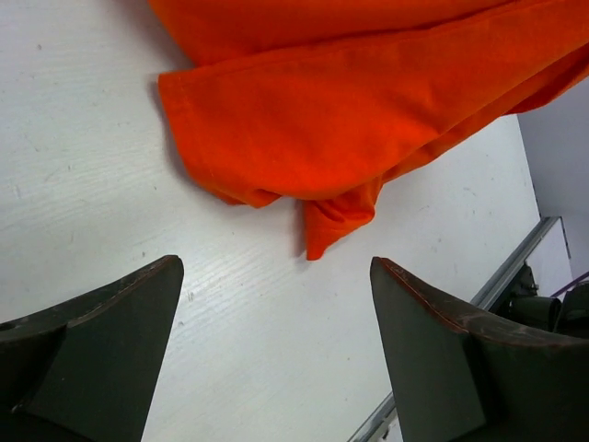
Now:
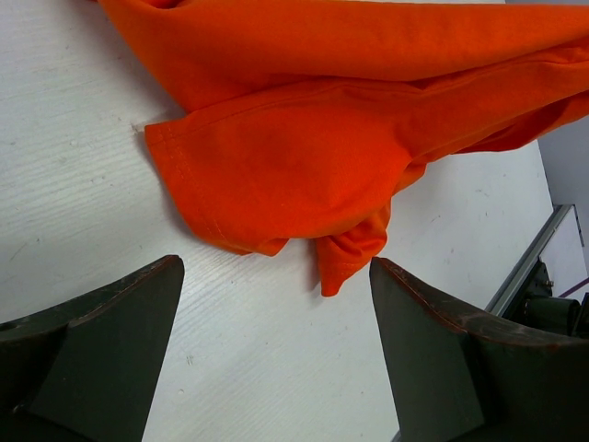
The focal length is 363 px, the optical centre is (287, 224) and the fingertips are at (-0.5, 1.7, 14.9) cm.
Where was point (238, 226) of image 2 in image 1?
[232, 177]
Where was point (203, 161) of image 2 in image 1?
[206, 112]
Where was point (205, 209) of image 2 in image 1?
[204, 155]
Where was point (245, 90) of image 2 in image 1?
[250, 50]
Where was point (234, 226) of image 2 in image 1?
[228, 175]
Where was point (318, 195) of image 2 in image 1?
[311, 156]
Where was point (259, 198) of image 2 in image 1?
[253, 152]
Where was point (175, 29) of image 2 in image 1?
out of view
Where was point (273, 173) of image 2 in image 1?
[267, 132]
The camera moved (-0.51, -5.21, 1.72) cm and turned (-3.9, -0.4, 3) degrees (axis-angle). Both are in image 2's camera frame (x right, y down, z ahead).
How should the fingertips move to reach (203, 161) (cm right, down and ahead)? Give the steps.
Same point in image 1: (206, 112)
Lens distortion: small
Without the rotation = (206, 112) rotated by (3.9, 0.4, -3) degrees = (200, 89)
Shift in y = 89 - 161 = -72 px
Pixels from centre = 89 - 224 = -135 px
Depth = (focal length * move down - pixels from centre * move ahead) / shift = (363 * (-5.21) - (-135) * 1.72) / (-72) = (-1891.23 - (-232.2)) / (-72) = -1659.03 / (-72) = 23.0 cm
Right of the camera = (x - centre x) * depth / focal length = (203 - 287) * 23.0 / 363 = -5.3 cm
Down from the camera = (y - centre y) * depth / focal length = (161 - 224) * 23.0 / 363 = -4.0 cm
Offset = (right, down, depth) - fingertips = (-5.3, -4.0, 23.0) - (-0.5, 1.7, 14.9) = (-4.8, -5.7, 8.1) cm
Between the fingers? no
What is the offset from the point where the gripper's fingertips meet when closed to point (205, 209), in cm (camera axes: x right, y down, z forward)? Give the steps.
Same point in image 1: (204, 155)
Lens distortion: small
Without the rotation = (204, 155) rotated by (3.9, 0.4, -3) degrees = (201, 134)
Shift in y = 134 - 209 = -75 px
Pixels from centre = 134 - 224 = -90 px
Depth = (focal length * move down - pixels from centre * move ahead) / shift = (363 * (-5.21) - (-90) * 1.72) / (-75) = (-1891.23 - (-154.8)) / (-75) = -1736.43 / (-75) = 23.2 cm
Right of the camera = (x - centre x) * depth / focal length = (205 - 287) * 23.2 / 363 = -5.2 cm
Down from the camera = (y - centre y) * depth / focal length = (209 - 224) * 23.2 / 363 = -1.0 cm
Offset = (right, down, depth) - fingertips = (-5.2, -1.0, 23.2) - (-0.5, 1.7, 14.9) = (-4.7, -2.7, 8.3) cm
Between the fingers? no
